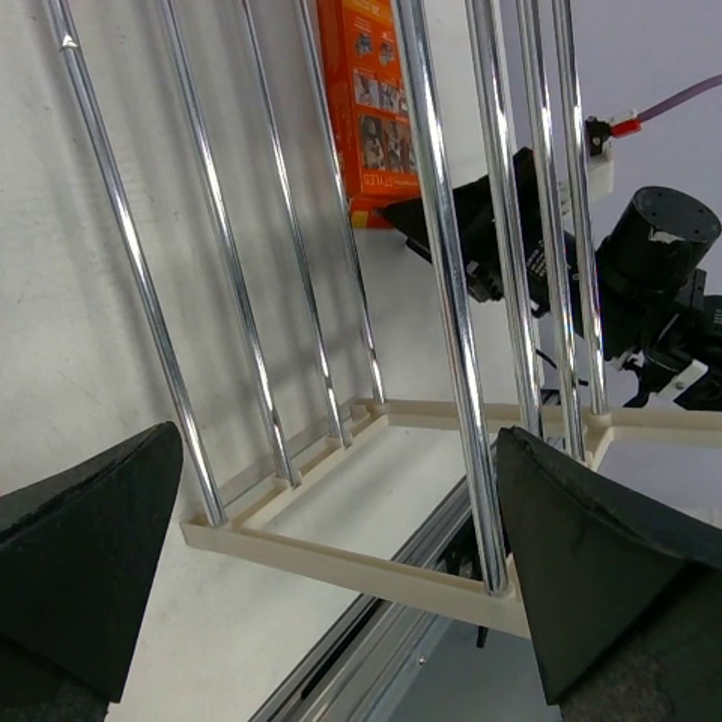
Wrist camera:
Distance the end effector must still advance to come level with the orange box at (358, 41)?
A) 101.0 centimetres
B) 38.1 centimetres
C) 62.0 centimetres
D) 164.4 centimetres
B)
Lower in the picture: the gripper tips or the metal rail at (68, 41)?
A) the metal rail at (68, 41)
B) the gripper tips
B)
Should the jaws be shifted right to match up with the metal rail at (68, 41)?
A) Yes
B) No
B)
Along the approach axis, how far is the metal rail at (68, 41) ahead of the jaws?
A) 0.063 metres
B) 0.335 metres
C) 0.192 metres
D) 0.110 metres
C)
